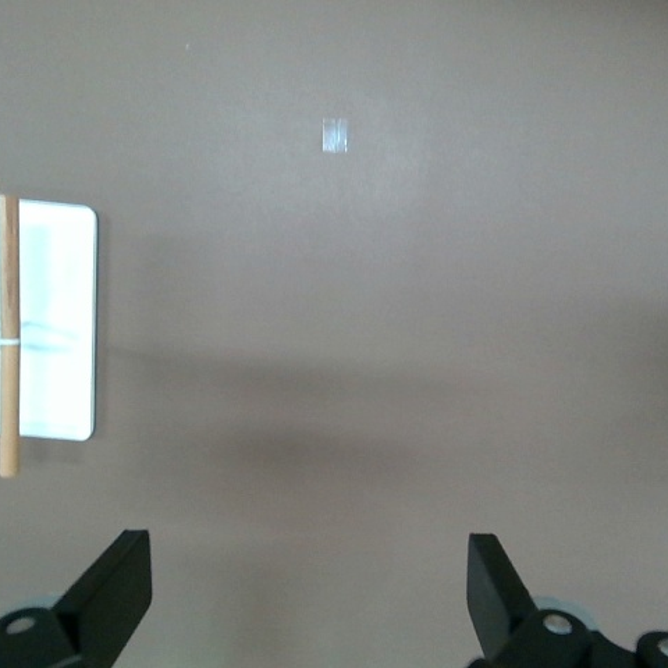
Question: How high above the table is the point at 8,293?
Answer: approximately 4.3 inches

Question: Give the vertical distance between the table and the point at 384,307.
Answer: approximately 0.0 inches

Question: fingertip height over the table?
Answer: approximately 15.8 inches

